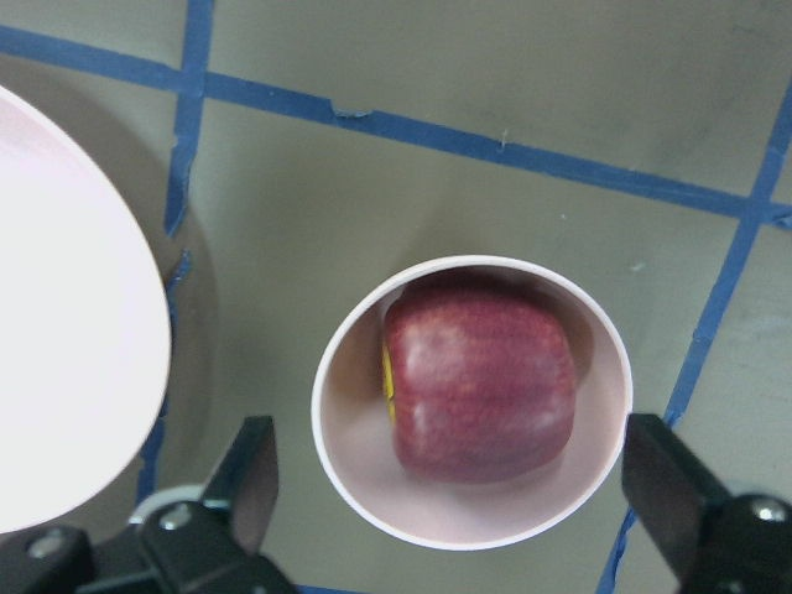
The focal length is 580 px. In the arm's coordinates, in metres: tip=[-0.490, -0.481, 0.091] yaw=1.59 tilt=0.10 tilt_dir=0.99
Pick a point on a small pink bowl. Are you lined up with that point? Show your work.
Small pink bowl: pixel (447, 516)
Where the gripper would land: (432, 375)
Gap right in the picture ≈ 0.008 m
Gap up in the picture ≈ -0.073 m
Picture right, in the arm's axes = (cos(yaw), sin(yaw)) = (cos(1.59), sin(1.59)) = (-0.019, 1.000)
Picture up, in the arm's axes = (-sin(yaw), cos(yaw)) = (-1.000, -0.019)
Move = gap right · picture right + gap up · picture up = 0.008 · (-0.019, 1.000) + (-0.073) · (-1.000, -0.019) = (0.073, 0.009) m
Goal = tip + move = (-0.490, -0.481) + (0.073, 0.009) = (-0.417, -0.472) m
Length of the move = √(0.073² + 0.009²) = 0.074 m
Lined up (within 0.02 m)? 0.074 ≥ 0.02, so no
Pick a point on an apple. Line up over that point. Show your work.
Apple: pixel (479, 364)
Where the gripper would land: (432, 375)
Gap right in the picture ≈ 0.016 m
Gap up in the picture ≈ 0.003 m
Picture right, in the arm's axes = (cos(yaw), sin(yaw)) = (cos(1.59), sin(1.59)) = (-0.019, 1.000)
Picture up, in the arm's axes = (-sin(yaw), cos(yaw)) = (-1.000, -0.019)
Move = gap right · picture right + gap up · picture up = 0.016 · (-0.019, 1.000) + 0.003 · (-1.000, -0.019) = (-0.003, 0.016) m
Goal = tip + move = (-0.490, -0.481) + (-0.003, 0.016) = (-0.493, -0.465) m
Length of the move = √((-0.003)² + 0.016²) = 0.016 m
Lined up to begin with (within 0.02 m)? 0.016 < 0.02, so yes
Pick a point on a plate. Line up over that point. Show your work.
Plate: pixel (83, 306)
Where the gripper would land: (432, 375)
Gap right in the picture ≈ -0.141 m
Gap up in the picture ≈ 0.014 m
Picture right, in the arm's axes = (cos(yaw), sin(yaw)) = (cos(1.59), sin(1.59)) = (-0.019, 1.000)
Picture up, in the arm's axes = (-sin(yaw), cos(yaw)) = (-1.000, -0.019)
Move = gap right · picture right + gap up · picture up = -0.141 · (-0.019, 1.000) + 0.014 · (-1.000, -0.019) = (-0.011, -0.141) m
Goal = tip + move = (-0.490, -0.481) + (-0.011, -0.141) = (-0.501, -0.622) m
Length of the move = √((-0.011)² + (-0.141)²) = 0.141 m
Lined up to begin with (within 0.02 m)? 0.141 ≥ 0.02, so no
